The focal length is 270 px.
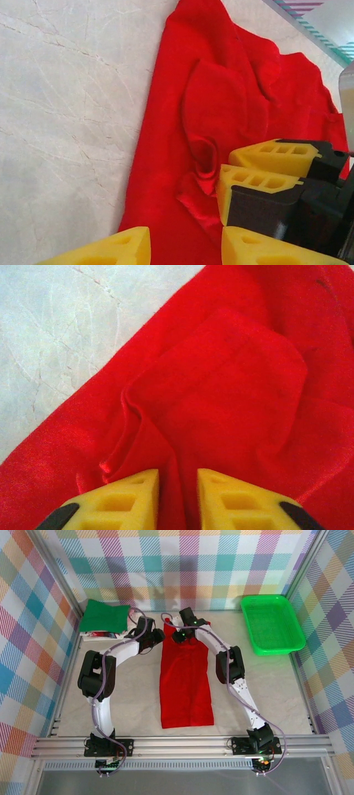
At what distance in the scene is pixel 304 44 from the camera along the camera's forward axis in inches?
12.22

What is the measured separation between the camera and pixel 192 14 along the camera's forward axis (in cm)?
20.2

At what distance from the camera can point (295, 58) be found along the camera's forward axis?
0.279 meters

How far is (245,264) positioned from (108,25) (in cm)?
16.9

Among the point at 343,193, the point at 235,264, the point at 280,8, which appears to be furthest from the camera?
the point at 280,8

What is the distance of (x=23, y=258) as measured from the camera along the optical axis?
134mm

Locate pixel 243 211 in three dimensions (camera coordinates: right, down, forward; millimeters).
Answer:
(38, 46, 150)

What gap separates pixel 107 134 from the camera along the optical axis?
168 mm

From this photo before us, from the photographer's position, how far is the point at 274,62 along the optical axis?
24.8cm

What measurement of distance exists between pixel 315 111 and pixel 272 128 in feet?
0.244

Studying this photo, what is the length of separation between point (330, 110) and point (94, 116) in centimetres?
27.4

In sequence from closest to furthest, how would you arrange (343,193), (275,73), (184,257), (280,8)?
(343,193), (184,257), (275,73), (280,8)

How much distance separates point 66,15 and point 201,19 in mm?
96

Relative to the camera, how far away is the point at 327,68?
1.090 ft

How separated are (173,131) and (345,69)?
0.362 feet

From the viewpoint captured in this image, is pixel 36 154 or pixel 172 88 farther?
pixel 172 88

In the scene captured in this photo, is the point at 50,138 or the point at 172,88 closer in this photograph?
the point at 50,138

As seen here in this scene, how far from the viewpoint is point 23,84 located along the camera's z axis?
14.7 centimetres

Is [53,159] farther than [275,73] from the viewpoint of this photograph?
No

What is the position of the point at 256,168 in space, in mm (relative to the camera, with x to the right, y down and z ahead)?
(57, 26, 187)

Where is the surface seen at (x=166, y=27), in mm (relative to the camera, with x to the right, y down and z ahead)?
(-8, -78, 199)

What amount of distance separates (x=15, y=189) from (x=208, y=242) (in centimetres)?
13.0

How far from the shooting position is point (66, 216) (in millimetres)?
148
